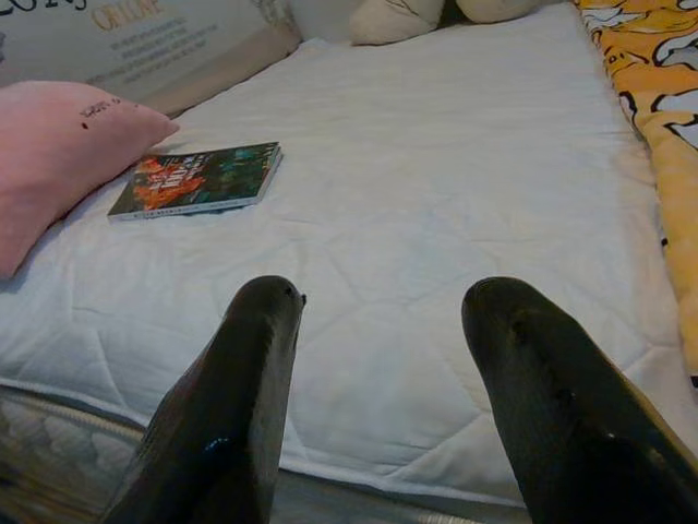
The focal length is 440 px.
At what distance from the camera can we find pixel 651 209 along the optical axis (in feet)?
1.183

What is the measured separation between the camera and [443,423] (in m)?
0.287

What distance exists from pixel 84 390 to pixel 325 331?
0.785 ft

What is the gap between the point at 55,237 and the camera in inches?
20.77

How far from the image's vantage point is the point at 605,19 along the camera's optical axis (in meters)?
0.814

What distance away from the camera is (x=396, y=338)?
320mm

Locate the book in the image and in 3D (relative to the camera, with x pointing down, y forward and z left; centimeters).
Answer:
(197, 178), at (-10.3, 56.6, 19.2)

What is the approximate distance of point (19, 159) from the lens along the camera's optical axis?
0.511 m

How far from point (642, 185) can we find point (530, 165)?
0.104m

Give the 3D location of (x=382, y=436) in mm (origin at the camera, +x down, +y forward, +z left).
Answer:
(118, 297, -22)

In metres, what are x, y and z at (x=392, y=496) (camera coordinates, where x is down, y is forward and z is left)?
(0.162, 0.304, -0.030)

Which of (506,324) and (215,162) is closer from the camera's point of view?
(506,324)

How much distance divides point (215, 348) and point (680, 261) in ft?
1.064

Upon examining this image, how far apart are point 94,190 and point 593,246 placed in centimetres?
61.4

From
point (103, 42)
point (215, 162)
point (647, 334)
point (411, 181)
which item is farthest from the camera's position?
point (103, 42)

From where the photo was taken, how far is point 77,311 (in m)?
0.429

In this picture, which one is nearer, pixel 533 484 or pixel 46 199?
pixel 533 484

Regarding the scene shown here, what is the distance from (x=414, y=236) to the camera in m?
0.404
